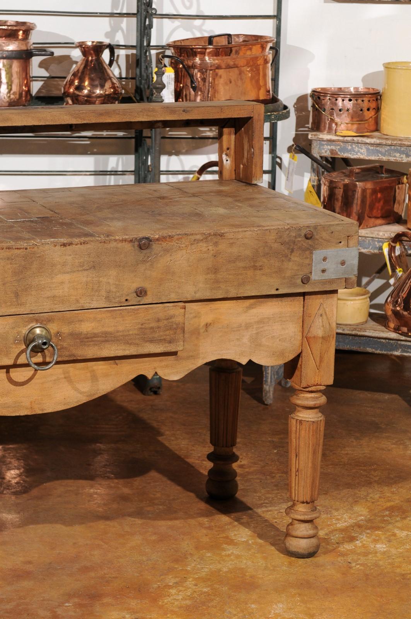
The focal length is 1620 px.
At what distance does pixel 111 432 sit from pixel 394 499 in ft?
4.10

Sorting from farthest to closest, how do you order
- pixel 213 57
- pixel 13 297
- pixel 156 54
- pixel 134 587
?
pixel 156 54, pixel 213 57, pixel 134 587, pixel 13 297

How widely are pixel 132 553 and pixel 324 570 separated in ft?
1.73

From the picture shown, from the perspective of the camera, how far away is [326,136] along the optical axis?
20.5 feet

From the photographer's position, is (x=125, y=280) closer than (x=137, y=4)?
Yes

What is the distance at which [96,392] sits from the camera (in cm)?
376

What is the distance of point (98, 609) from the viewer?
392 centimetres

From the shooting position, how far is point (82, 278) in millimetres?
3535

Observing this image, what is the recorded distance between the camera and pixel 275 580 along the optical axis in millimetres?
4149

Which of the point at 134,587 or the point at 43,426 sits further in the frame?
the point at 43,426

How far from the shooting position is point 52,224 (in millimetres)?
3730

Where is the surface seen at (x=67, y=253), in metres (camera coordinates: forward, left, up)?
(3.48, 0.30, 0.12)

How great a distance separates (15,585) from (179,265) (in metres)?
0.99

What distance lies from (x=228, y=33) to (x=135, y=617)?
2.97 meters

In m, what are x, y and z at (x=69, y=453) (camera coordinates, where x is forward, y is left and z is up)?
(5.51, 0.46, -0.49)

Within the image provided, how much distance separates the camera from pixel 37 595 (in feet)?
13.2

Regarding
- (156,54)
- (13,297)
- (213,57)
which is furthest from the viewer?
(156,54)

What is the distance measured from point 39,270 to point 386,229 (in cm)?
289

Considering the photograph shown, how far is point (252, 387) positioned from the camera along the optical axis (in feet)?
21.9

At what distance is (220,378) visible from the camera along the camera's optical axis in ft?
15.6

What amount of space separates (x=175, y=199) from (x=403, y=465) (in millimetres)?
1552

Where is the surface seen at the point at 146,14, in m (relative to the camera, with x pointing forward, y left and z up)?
(6.33, 0.23, 1.15)

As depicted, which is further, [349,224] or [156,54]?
[156,54]
